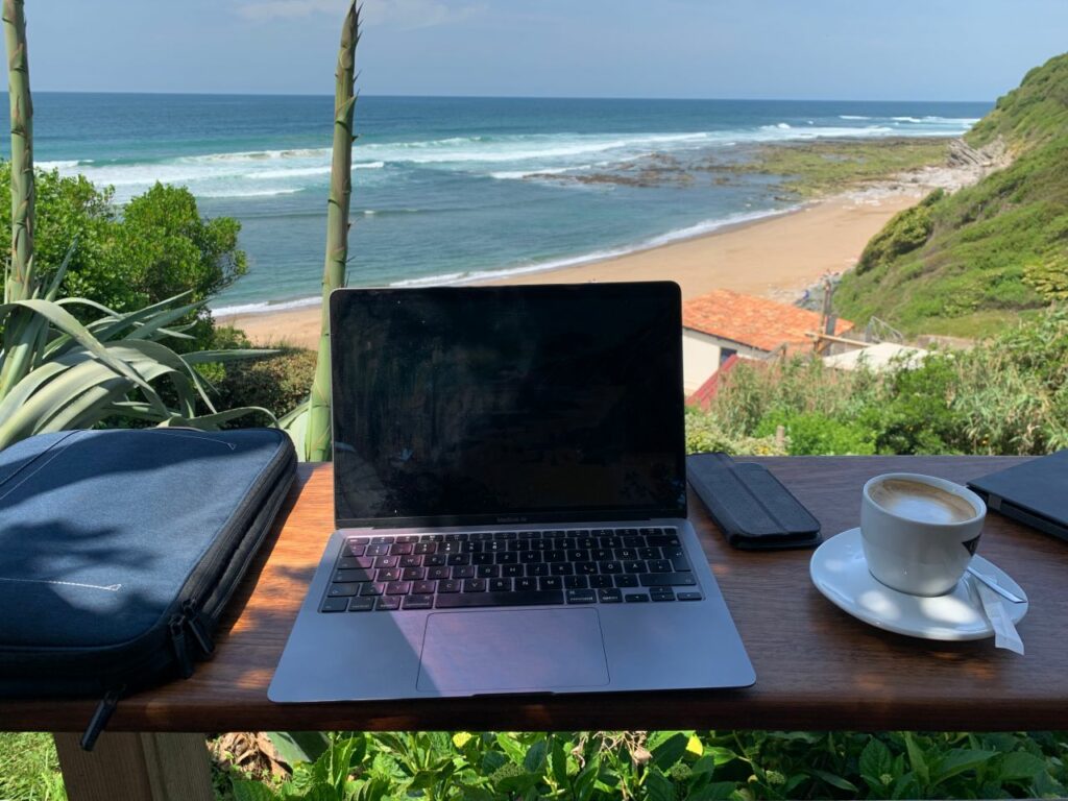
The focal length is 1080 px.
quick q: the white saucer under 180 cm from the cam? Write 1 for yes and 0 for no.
1
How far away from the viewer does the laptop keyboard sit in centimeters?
~80.6 cm
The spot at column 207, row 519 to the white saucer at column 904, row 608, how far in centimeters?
~50.8 cm
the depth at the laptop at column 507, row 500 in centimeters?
~87.2 cm
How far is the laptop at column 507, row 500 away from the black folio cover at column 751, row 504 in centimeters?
~20.6 cm
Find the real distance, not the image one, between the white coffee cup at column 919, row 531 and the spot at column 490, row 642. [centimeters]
~29.9 cm
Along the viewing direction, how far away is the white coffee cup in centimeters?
~72.6 cm
